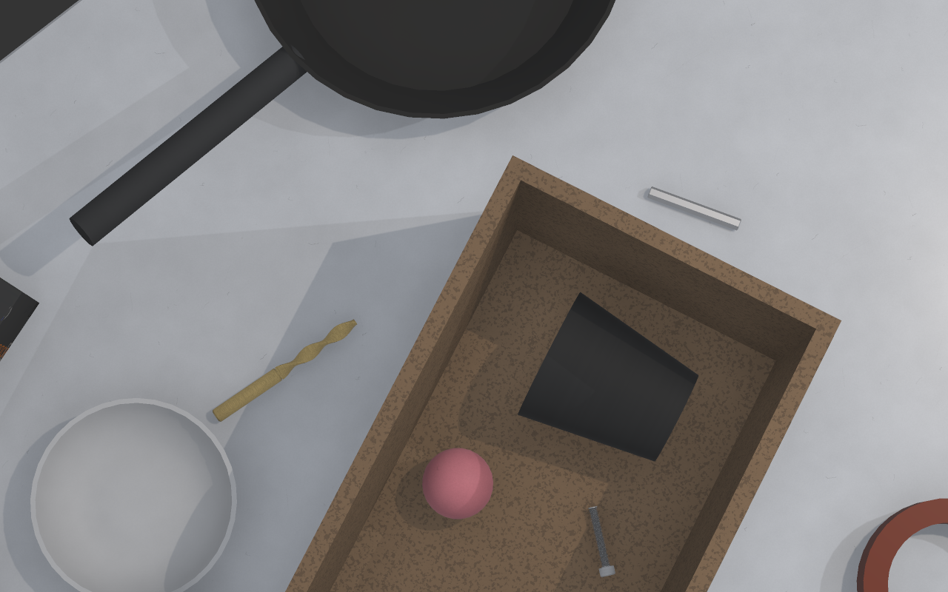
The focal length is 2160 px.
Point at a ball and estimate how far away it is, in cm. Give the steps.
Position in the image: (458, 483)
Opposite edges: (422, 483), (492, 483)
Size in pixels = 492 − 422 = 70 px
Real size ≈ 4.2 cm
Distance from the camera = focal length × real size / size in pixels = 2160 × 4.2 / 70 = 129.6 cm
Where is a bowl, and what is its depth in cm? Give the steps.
Position in the image: (133, 499)
Opposite edges: (31, 495), (235, 495)
Size in pixels = 235 − 31 = 204 px
Real size ≈ 12.3 cm
Distance from the camera = focal length × real size / size in pixels = 2160 × 12.3 / 204 = 130.2 cm
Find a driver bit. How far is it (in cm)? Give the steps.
Position in the image: (694, 208)
Opposite edges: (650, 192), (739, 224)
Size in pixels = √((739 − 650)² + (224 − 192)²) = 95 px
Real size ≈ 5.9 cm
Distance from the camera = focal length × real size / size in pixels = 2160 × 5.9 / 95 = 134.1 cm
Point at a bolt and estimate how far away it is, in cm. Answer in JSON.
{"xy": [601, 545], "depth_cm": 131.3}
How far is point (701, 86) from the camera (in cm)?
136.0
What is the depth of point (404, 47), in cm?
136.1
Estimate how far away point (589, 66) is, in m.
1.362
